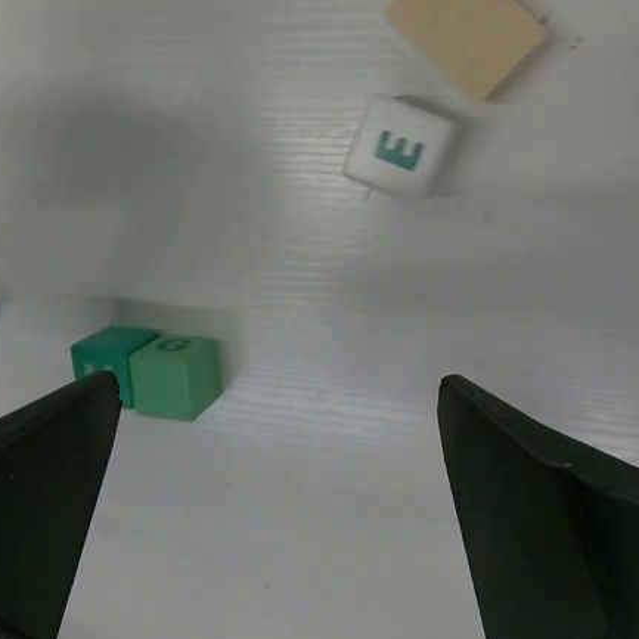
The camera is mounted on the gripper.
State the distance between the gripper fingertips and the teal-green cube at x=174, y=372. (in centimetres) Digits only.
10.9
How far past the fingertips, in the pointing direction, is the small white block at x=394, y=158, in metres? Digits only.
0.085
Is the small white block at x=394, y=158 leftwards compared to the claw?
no
